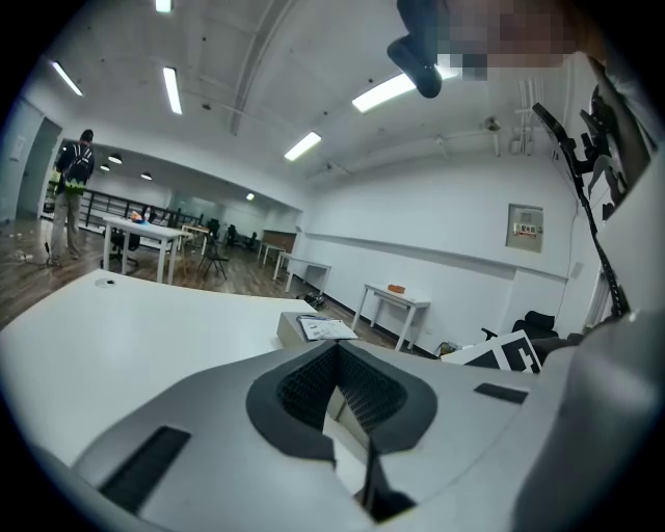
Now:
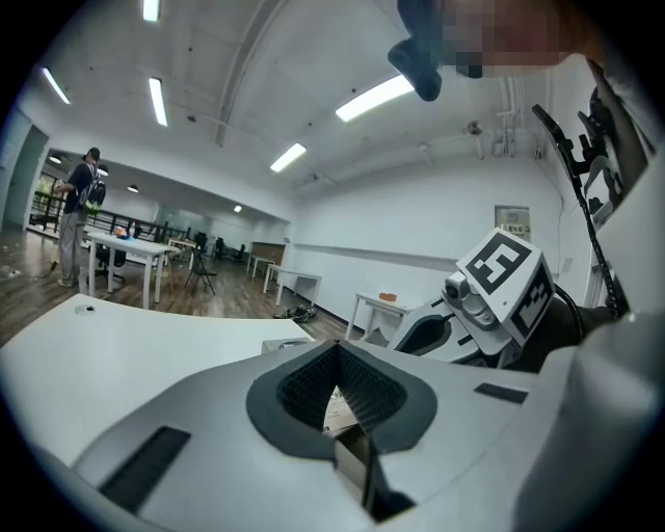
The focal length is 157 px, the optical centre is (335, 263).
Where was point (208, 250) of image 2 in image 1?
[220, 237]
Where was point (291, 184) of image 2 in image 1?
[304, 173]
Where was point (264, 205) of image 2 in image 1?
[277, 193]
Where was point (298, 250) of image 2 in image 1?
[309, 240]
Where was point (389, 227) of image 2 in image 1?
[401, 219]
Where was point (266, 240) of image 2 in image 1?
[278, 228]
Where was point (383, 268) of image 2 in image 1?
[394, 260]
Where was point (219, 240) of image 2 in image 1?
[231, 227]
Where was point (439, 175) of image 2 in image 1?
[454, 169]
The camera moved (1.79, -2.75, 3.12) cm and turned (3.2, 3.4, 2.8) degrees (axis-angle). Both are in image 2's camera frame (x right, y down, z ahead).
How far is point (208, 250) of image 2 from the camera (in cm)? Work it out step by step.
In image 1: (220, 237)
Lens distortion: too large to triangulate
Depth ≈ 507.4 cm
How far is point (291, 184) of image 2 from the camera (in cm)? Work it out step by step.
In image 1: (304, 173)
Lens distortion: too large to triangulate
Depth ≈ 450.6 cm
